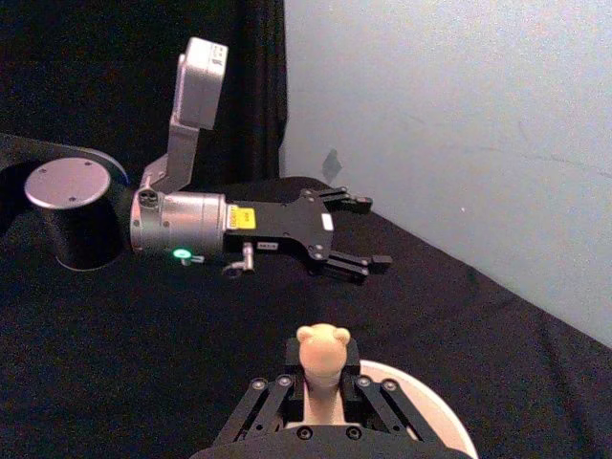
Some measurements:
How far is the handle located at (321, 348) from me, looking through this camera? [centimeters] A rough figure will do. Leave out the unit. 13
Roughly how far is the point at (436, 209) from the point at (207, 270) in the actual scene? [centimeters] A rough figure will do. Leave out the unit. 36
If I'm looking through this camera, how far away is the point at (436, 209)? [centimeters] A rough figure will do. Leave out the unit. 59
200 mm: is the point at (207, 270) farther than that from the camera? Yes.
